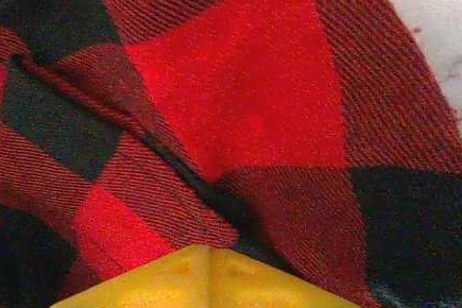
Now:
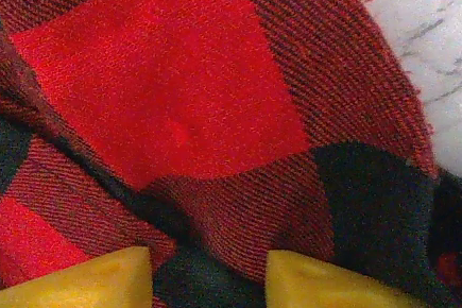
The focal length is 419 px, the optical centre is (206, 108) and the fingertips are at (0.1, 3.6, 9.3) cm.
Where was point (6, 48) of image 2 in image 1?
[118, 57]
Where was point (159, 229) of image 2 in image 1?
[224, 218]
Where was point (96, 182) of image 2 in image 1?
[175, 172]
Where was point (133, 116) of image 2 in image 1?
[218, 113]
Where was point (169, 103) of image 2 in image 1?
[249, 101]
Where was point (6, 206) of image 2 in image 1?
[96, 194]
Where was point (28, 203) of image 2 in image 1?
[114, 191]
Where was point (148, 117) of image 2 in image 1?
[231, 113]
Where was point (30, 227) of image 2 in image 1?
[114, 213]
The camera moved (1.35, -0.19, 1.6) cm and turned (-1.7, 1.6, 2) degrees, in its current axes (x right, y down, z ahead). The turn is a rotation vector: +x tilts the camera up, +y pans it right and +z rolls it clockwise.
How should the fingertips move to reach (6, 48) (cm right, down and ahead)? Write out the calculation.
Match in image 1: (118, 57)
Lens distortion: small
With the camera's turn undone = (118, 57) rotated by (1.7, -1.6, -2) degrees = (103, 47)
Disparity in x = 103 − 6 = 97 px
Pixels from centre = 103 − 206 = -103 px
Depth = (focal length × move right − pixels from centre × move ahead) ÷ disparity = (419 × 1.35 − (-103) × 1.6) ÷ 97 = (565.65 − (-164.8)) ÷ 97 = 730.45 ÷ 97 = 7.5 cm
Right of the camera = (x − centre x) × depth ÷ focal length = (6 − 206) × 7.5 ÷ 419 = -3.6 cm
Down from the camera = (y − centre y) × depth ÷ focal length = (48 − 108) × 7.5 ÷ 419 = -1.1 cm
From the fingertips = (right, down, depth) − fingertips = (-3.6, -1.1, 7.5) − (0.1, 3.6, 9.3) = (-3.7, -4.7, -1.8) cm
Would closing now pinch that exact spot? no
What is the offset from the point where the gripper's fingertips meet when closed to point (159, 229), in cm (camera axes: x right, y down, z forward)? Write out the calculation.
Match in image 1: (224, 218)
Lens distortion: small
With the camera's turn undone = (224, 218) rotated by (1.7, -1.6, -2) degrees = (216, 204)
Disparity in x = 216 − 159 = 57 px
Pixels from centre = 216 − 206 = 10 px
Depth = (focal length × move right − pixels from centre × move ahead) ÷ disparity = (419 × 1.35 − 10 × 1.6) ÷ 57 = (565.65 − 16) ÷ 57 = 549.65 ÷ 57 = 9.6 cm
Right of the camera = (x − centre x) × depth ÷ focal length = (159 − 206) × 9.6 ÷ 419 = -1.1 cm
Down from the camera = (y − centre y) × depth ÷ focal length = (229 − 108) × 9.6 ÷ 419 = 2.8 cm
From the fingertips = (right, down, depth) − fingertips = (-1.1, 2.8, 9.6) − (0.1, 3.6, 9.3) = (-1.2, -0.8, 0.3) cm
Would closing now pinch that exact spot? maybe
